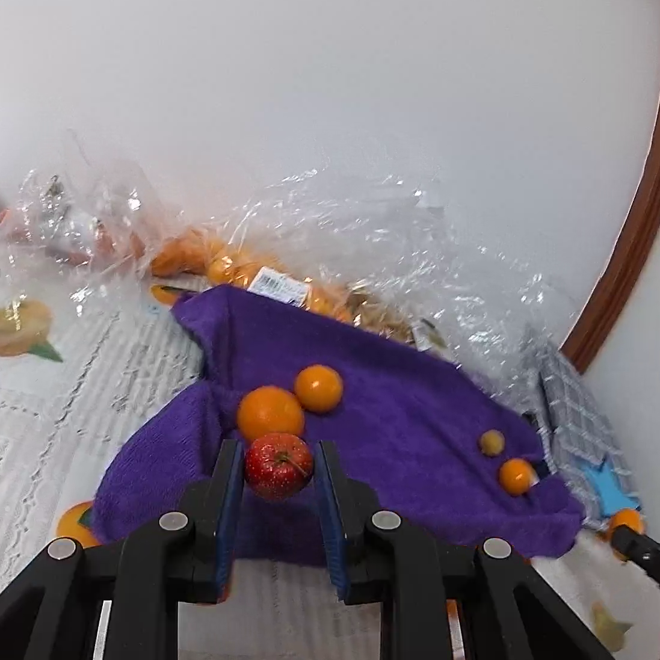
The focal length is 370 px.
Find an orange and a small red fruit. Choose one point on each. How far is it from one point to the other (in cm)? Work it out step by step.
Orange: at (268, 410), depth: about 20.8 cm
Small red fruit: at (278, 464), depth: about 10.9 cm
Difference in the image plane: about 0.6 cm
Depth difference = 20.8 - 10.9 = 9.9 cm
Total distance = sqrt(difference in the image plane^2 + depth difference^2) = sqrt(0.6^2 + 9.9^2) = 9.9 cm
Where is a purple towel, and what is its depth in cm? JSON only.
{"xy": [405, 428], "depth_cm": 29.6}
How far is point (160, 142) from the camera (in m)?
0.388
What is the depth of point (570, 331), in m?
0.602
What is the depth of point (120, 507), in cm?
14.2
